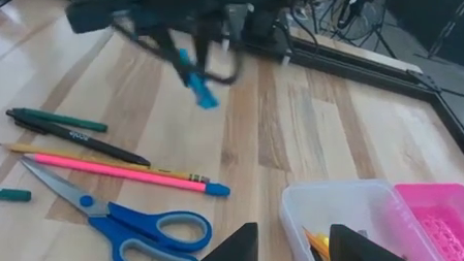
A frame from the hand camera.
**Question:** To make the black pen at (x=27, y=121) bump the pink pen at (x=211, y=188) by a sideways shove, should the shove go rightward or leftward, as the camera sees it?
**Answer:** rightward

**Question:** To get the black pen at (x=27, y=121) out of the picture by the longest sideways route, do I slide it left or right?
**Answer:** right

